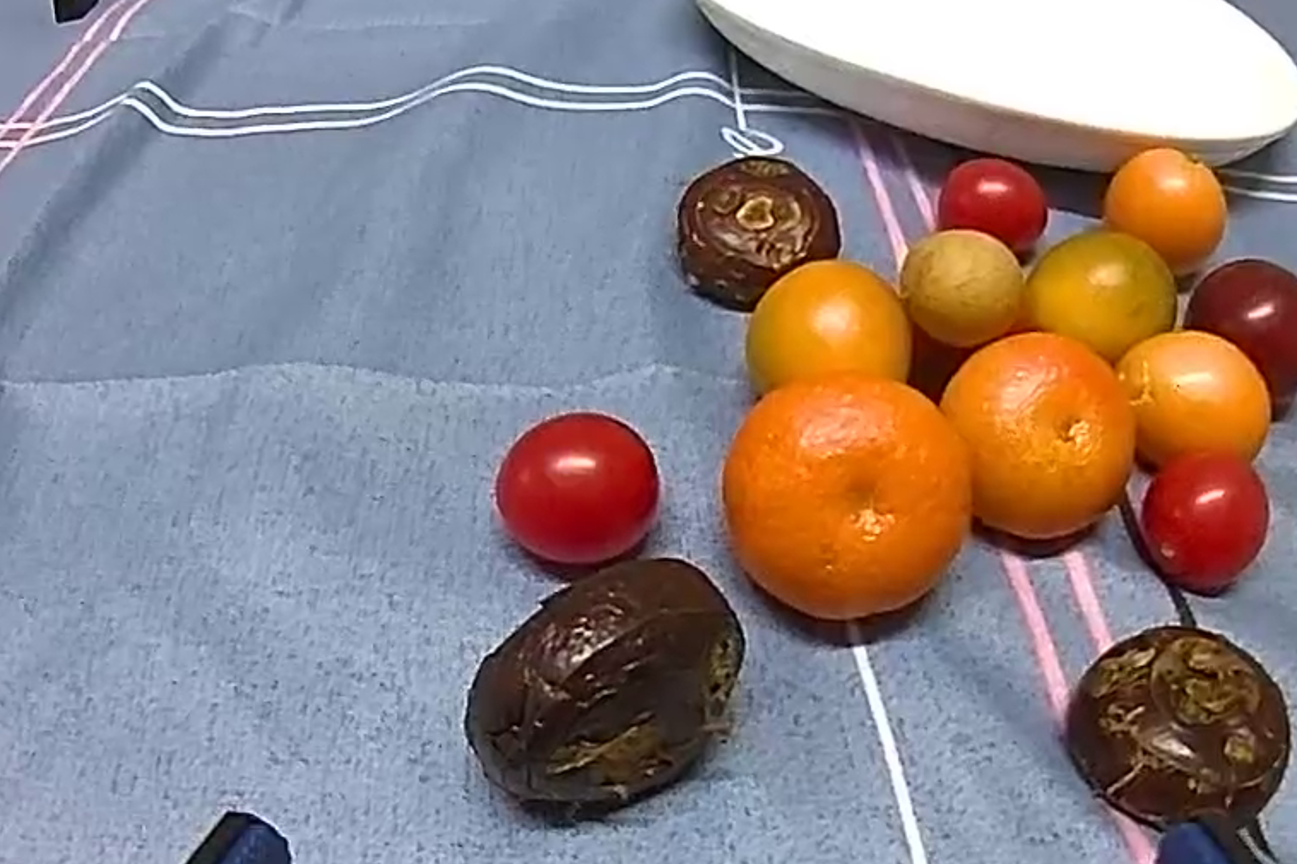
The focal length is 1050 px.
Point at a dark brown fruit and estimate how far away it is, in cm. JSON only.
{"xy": [616, 685], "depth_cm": 14.7}
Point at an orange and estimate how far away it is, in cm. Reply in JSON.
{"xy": [844, 483], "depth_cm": 17.6}
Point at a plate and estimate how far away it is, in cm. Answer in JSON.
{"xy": [950, 19], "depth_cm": 40.0}
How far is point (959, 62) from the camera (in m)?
0.37
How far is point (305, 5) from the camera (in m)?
0.38
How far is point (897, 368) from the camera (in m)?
0.22
